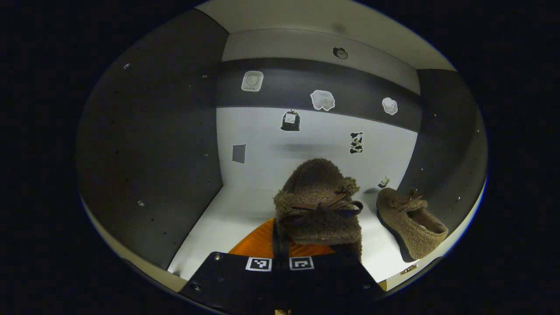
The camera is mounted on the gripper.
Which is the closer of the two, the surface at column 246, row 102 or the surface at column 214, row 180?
surface at column 246, row 102
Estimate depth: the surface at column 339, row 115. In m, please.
0.234
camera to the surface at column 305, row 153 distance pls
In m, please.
0.272
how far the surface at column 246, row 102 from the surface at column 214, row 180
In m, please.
0.192
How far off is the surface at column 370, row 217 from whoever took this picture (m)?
0.214
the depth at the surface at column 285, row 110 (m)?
0.239
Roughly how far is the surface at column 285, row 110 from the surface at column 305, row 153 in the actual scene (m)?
0.103
